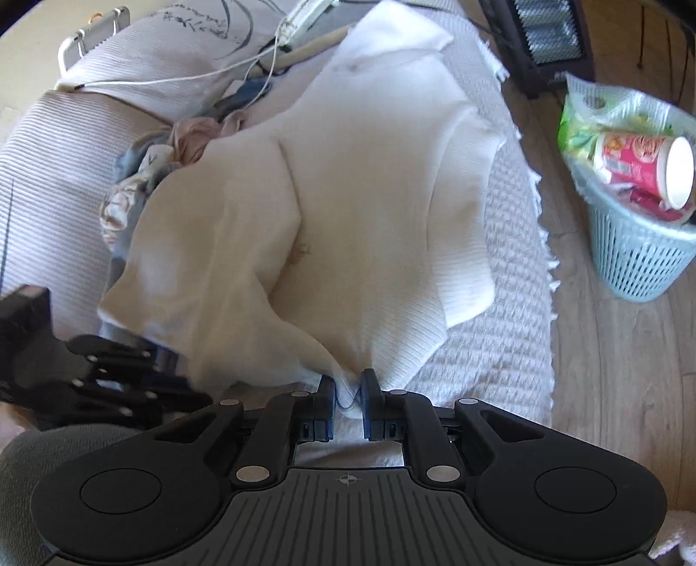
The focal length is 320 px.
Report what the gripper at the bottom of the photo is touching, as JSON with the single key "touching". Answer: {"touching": "cream ribbed garment"}
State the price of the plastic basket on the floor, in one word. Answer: Unknown
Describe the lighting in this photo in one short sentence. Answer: The scene is evenly lit, with enough light to see the objects clearly.
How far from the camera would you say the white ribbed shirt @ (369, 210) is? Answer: 219 millimetres
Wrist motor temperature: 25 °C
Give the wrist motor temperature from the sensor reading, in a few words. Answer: 25 °C
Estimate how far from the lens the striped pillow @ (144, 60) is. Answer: 559 millimetres
